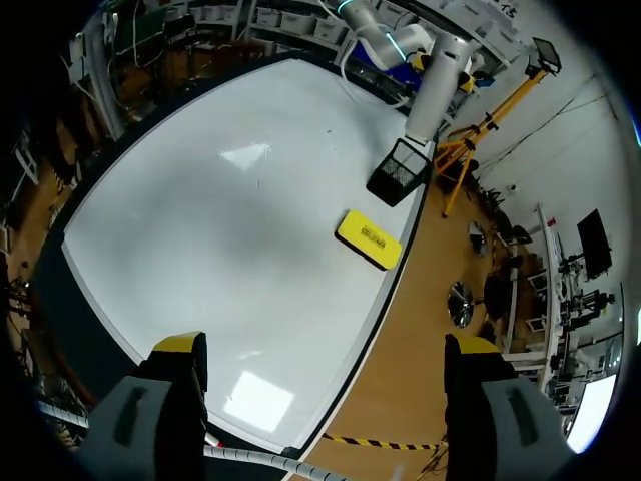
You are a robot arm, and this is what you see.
Estimate the real-world distance between pixel x=325, y=257 and the eraser located at x=370, y=239. -> 7.6 cm
Estimate the real-world distance between pixel x=181, y=107 and pixel x=330, y=186. -> 41.3 cm
Estimate the real-world distance between pixel x=281, y=204 and pixel x=386, y=79. -> 204.0 cm
Estimate the real-world distance between pixel x=295, y=134 and pixel x=488, y=262. -> 225.4 cm
Which is the far one, pixel x=488, y=262 or the eraser located at x=370, y=239? -> pixel x=488, y=262
Depth estimate for pixel x=295, y=134, please. -> 39.1 cm
